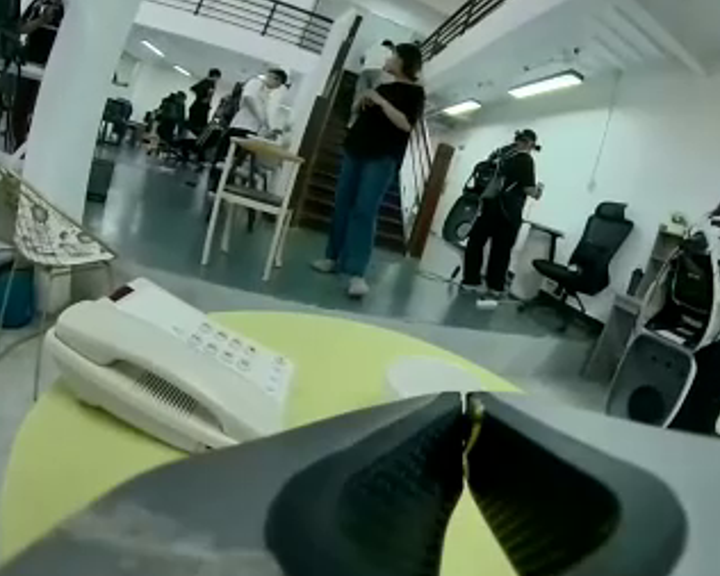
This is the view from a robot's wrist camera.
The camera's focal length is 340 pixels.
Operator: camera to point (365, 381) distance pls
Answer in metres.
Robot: I'd estimate 0.471 m.
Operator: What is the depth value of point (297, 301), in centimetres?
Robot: Estimated at 176.9 cm.
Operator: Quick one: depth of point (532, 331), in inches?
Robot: Point (532, 331) sits about 84.6 in away.
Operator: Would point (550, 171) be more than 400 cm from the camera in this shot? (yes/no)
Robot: no
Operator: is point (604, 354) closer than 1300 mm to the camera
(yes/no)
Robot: no
